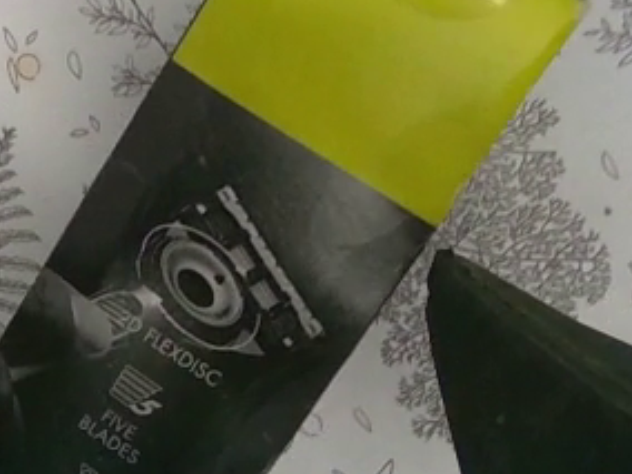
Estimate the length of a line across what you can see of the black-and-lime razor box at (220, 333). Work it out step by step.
Physical span ≈ 5.1 cm
Endpoints: (63, 236), (319, 394)
Span in the image = √((319 - 63)² + (394 - 236)²) = 301 px
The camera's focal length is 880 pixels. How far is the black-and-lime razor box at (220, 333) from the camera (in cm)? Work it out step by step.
Depth = focal length × physical span / span in the image = 880 × 5.1 / 301 = 14.9 cm
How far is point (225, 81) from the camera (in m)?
0.143
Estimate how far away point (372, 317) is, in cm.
14.6
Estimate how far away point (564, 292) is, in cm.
23.6
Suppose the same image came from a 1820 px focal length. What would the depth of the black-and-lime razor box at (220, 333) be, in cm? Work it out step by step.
Depth = focal length × physical span / span in the image = 1820 × 5.1 / 301 = 30.8 cm
